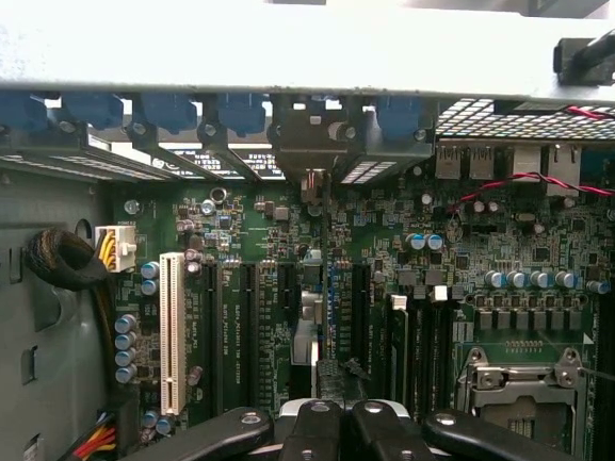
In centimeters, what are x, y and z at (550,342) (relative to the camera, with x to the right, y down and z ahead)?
(14.0, 6.4, 23.4)

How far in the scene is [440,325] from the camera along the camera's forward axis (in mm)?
231

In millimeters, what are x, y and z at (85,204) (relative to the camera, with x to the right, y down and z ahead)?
(-113, -13, 217)

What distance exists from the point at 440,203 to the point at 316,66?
0.165 meters

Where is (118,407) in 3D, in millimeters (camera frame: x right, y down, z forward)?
(-97, 91, 214)

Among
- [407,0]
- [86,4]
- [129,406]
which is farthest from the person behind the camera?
[407,0]

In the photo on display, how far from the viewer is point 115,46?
0.081 meters

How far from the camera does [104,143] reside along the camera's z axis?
5.24 inches

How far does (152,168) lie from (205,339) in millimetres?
101

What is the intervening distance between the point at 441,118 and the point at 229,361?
0.548 feet

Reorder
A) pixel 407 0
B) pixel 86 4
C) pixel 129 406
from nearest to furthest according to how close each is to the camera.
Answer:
1. pixel 86 4
2. pixel 129 406
3. pixel 407 0

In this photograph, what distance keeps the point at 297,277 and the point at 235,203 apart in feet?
0.174

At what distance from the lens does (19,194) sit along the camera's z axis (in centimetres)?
16.8

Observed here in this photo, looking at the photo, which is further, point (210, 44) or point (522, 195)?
point (522, 195)

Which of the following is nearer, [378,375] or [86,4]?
[86,4]

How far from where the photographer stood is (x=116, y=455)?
0.691 feet

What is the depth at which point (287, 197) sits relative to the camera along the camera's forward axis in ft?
0.764

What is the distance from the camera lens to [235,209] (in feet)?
0.764

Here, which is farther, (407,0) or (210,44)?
(407,0)

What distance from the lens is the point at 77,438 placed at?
0.205 metres

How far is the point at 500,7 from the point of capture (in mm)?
245

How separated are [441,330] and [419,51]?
18.3cm
